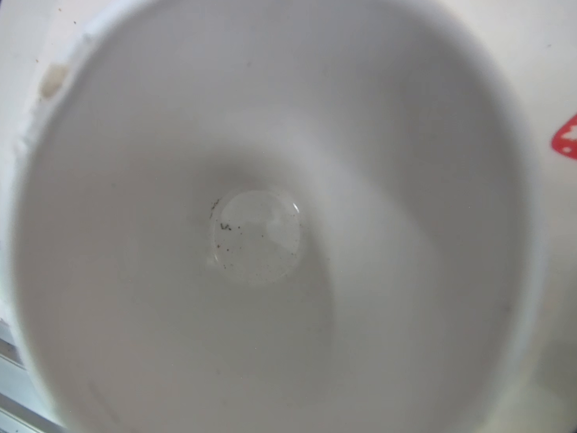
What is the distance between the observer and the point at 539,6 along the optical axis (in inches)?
6.19

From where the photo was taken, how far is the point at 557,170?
153mm

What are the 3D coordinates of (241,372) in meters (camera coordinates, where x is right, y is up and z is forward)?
(-0.015, -0.045, 0.078)

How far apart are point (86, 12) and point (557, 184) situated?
0.883 feet

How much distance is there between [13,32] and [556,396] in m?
0.341

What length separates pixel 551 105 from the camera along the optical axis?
155 millimetres

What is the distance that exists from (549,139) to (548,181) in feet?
0.063

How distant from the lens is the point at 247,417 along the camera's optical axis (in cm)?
6.6

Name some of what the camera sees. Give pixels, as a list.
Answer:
- pale cup [254, 226]

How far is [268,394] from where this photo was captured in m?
0.073

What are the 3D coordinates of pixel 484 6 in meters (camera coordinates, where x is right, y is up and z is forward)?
(0.095, 0.098, 0.157)

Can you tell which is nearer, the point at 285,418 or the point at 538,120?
the point at 285,418

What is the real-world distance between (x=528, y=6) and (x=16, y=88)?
283 mm

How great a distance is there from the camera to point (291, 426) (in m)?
0.063

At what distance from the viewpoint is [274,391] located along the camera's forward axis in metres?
0.074

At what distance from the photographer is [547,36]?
15.6 centimetres
